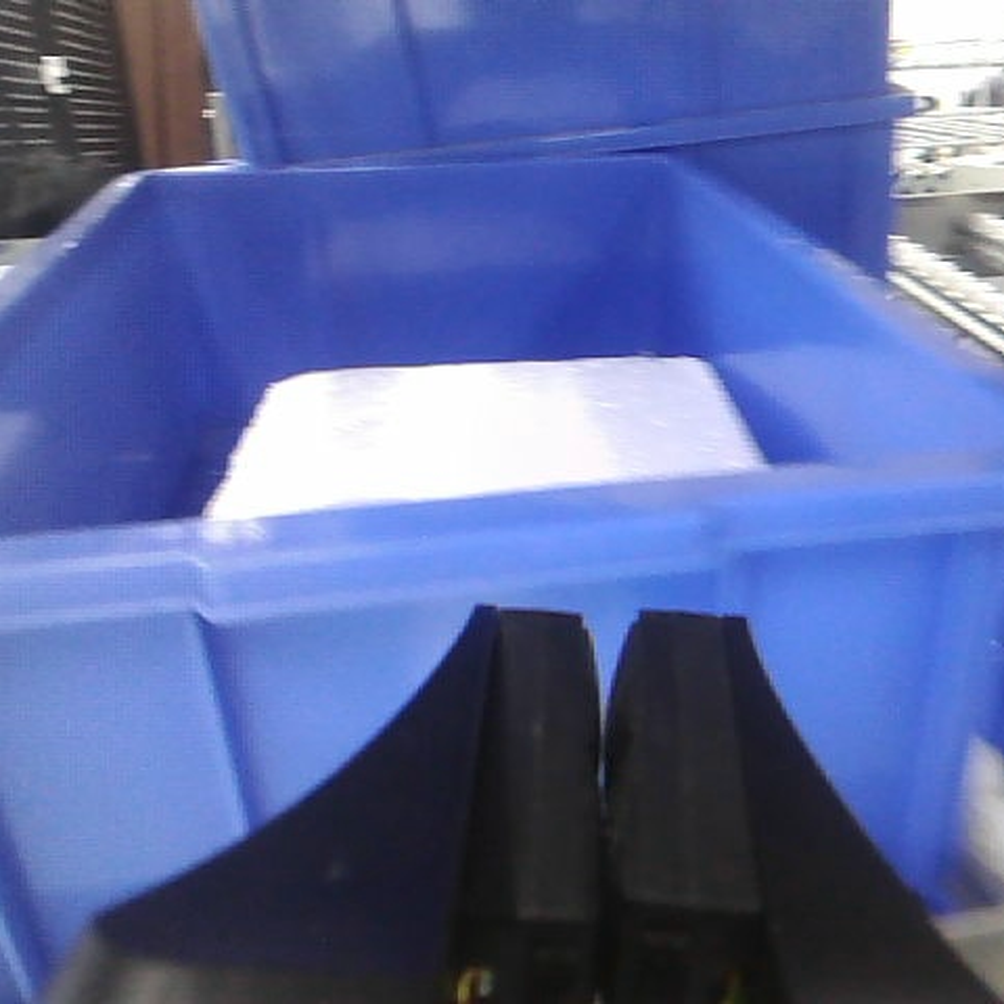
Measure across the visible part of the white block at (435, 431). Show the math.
Actual size ≈ 24.5 cm
Opposite edges: (235, 451), (733, 402)
Apparent size = √((733 − 235)² + (451 − 402)²) = 500 px
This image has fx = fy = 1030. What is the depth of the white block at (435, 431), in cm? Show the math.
Distance from the camera = focal length × actual size ÷ apparent size = 1030 × 24.5 ÷ 500 = 50.5 cm
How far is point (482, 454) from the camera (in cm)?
48.1
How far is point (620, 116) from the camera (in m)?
0.68
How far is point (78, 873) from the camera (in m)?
0.29
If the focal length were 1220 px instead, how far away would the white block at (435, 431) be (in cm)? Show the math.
Distance from the camera = focal length × actual size ÷ apparent size = 1220 × 24.5 ÷ 500 = 59.8 cm
